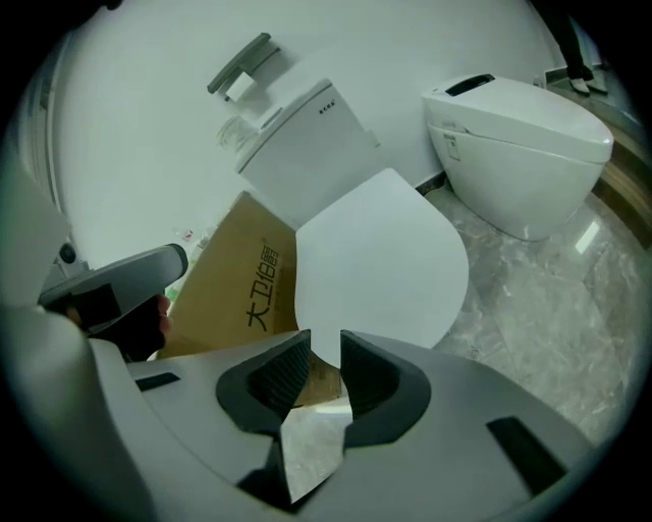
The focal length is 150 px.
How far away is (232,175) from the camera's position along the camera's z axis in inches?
24.09

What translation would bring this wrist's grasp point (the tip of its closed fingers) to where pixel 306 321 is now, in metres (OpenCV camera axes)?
(-0.036, 0.081, 0.201)

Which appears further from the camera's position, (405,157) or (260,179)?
(405,157)

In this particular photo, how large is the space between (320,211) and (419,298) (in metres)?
0.395

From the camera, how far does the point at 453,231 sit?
20.4 centimetres

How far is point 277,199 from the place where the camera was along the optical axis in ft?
1.518

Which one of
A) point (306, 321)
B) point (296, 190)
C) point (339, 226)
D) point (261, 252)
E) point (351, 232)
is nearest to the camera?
point (306, 321)

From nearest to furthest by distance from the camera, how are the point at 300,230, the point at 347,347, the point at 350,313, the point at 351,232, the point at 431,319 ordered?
the point at 347,347, the point at 431,319, the point at 350,313, the point at 351,232, the point at 300,230

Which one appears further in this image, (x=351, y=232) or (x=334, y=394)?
(x=334, y=394)

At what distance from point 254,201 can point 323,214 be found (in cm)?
45.2

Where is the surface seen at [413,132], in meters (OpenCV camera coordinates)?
(0.393, -0.572, 0.527)

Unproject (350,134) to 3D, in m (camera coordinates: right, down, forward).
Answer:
(0.064, -0.324, 0.336)

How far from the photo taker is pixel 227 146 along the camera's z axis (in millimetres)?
336

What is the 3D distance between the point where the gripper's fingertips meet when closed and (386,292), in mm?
167

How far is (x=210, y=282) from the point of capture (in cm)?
36.0

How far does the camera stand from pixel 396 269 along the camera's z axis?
9.59 inches

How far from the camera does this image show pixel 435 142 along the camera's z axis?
1.568ft

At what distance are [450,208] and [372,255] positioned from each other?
0.695 meters

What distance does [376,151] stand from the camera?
1.233 feet

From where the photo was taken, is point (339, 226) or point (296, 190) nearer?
point (339, 226)

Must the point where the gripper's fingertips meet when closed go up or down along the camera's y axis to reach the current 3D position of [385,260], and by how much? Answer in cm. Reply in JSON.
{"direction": "up", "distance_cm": 4.8}

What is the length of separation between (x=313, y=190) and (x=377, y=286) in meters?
0.343

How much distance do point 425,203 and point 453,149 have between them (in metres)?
0.403

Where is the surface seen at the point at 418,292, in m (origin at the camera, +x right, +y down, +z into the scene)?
(0.136, 0.051, 0.206)

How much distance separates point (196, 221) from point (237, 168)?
25.22 inches

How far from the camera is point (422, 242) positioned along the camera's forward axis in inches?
9.28

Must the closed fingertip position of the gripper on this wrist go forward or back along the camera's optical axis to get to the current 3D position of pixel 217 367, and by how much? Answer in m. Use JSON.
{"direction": "back", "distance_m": 0.060}
